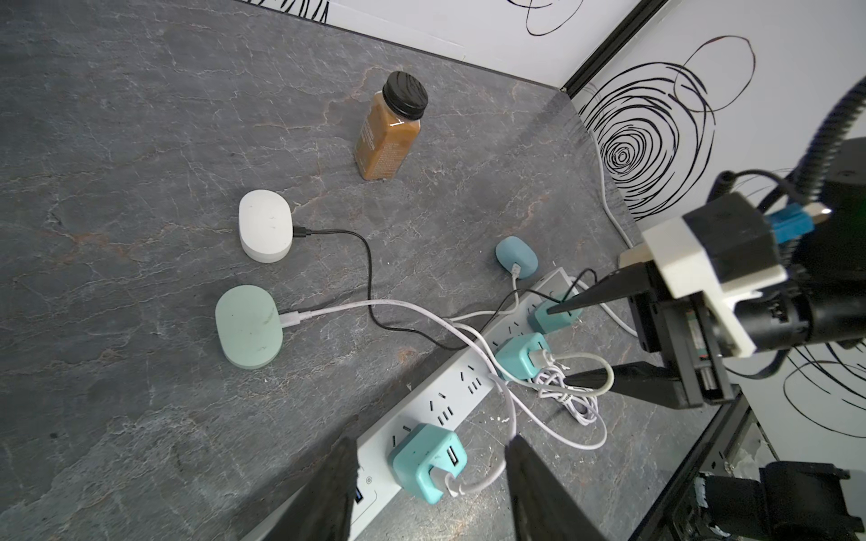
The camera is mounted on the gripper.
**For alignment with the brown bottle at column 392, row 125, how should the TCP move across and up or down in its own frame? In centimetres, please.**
left by 3.6 centimetres / up by 7.6 centimetres

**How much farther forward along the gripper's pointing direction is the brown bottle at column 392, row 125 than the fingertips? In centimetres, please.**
25.9 centimetres

